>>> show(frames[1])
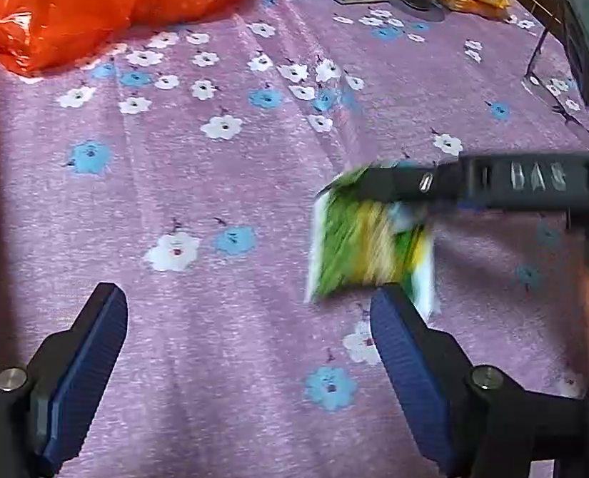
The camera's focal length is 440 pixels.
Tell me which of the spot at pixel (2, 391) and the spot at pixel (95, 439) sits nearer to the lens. spot at pixel (2, 391)
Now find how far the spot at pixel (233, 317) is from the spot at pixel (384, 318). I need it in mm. 100
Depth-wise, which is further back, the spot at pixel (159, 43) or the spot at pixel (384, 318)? spot at pixel (159, 43)
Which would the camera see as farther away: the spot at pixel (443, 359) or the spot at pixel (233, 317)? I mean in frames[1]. spot at pixel (233, 317)
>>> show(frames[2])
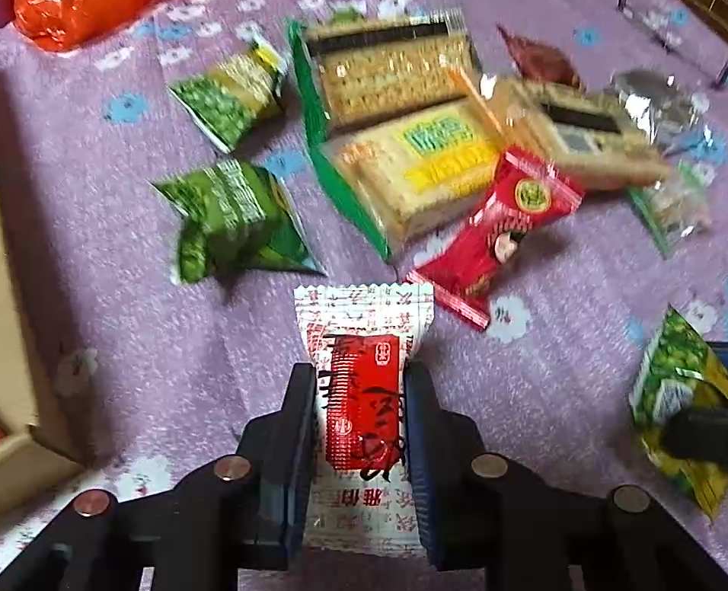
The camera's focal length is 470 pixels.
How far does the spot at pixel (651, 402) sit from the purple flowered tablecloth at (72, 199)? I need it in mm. 238
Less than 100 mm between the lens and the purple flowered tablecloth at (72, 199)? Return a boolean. False
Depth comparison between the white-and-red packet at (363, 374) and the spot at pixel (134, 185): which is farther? spot at pixel (134, 185)
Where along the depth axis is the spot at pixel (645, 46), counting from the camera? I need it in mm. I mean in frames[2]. 315
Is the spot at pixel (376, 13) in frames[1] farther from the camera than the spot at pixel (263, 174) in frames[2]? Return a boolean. True
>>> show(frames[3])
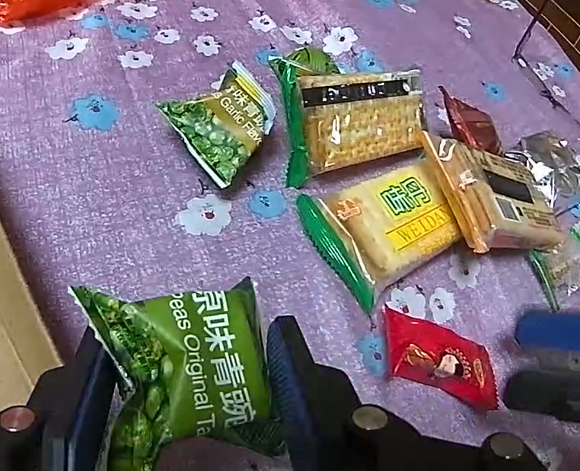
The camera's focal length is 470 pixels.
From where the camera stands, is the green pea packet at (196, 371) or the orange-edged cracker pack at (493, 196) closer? green pea packet
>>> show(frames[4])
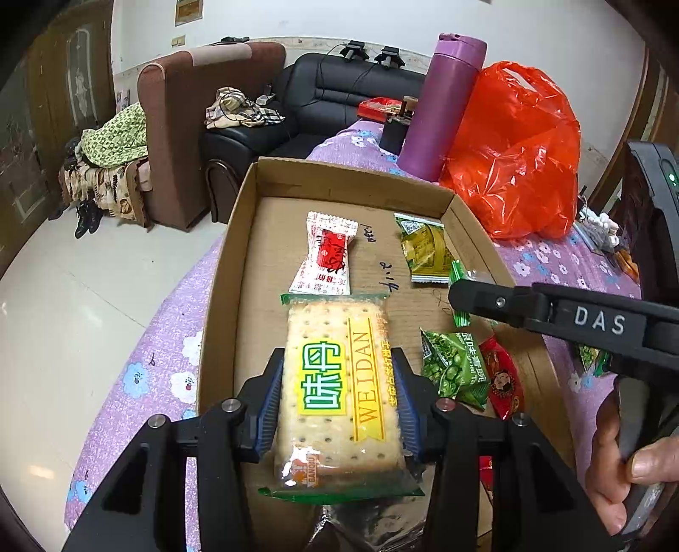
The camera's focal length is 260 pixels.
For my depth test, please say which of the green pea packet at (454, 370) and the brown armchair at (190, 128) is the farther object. brown armchair
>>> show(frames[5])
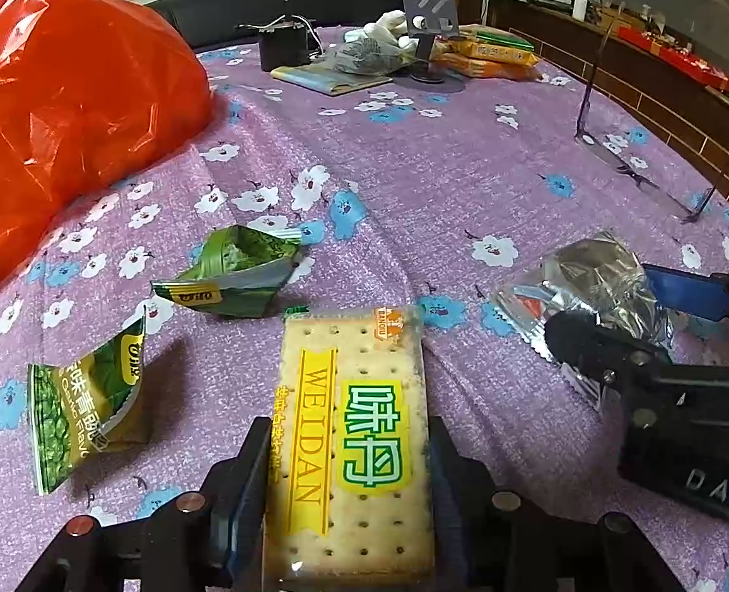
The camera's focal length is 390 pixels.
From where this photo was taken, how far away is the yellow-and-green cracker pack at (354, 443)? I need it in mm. 103
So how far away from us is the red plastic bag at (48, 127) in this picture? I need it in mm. 162
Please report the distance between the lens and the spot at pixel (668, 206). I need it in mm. 239
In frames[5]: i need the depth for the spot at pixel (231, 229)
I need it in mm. 149
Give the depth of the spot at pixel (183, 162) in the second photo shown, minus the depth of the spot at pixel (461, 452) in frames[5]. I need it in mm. 77
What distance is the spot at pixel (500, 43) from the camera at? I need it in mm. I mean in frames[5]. 364
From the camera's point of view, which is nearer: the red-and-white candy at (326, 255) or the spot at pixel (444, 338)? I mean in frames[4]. spot at pixel (444, 338)
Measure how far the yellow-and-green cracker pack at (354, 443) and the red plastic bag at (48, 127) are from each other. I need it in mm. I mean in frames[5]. 248
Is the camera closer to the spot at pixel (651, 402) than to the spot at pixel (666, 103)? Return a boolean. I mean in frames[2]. True
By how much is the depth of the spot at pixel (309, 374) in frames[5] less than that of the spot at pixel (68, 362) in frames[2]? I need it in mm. 25
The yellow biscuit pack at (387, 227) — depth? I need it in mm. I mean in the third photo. 215
